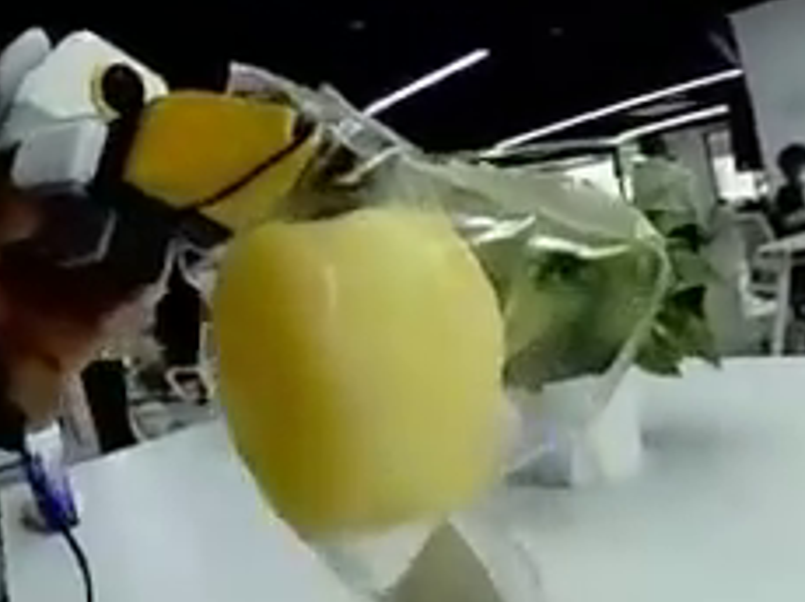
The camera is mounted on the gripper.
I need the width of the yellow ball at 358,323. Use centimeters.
6.3 cm wide.
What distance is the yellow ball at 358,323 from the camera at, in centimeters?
The depth is 14.3 cm.
